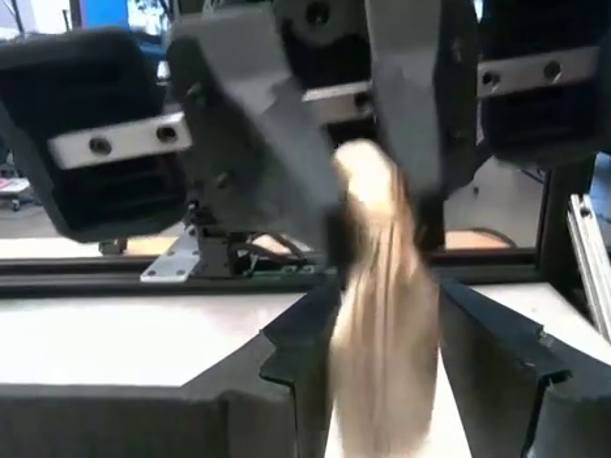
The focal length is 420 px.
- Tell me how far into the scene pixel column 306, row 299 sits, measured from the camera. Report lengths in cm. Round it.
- roughly 9 cm
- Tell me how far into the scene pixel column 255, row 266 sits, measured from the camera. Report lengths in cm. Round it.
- roughly 47 cm
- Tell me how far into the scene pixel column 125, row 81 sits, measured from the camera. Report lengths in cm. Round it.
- roughly 13 cm
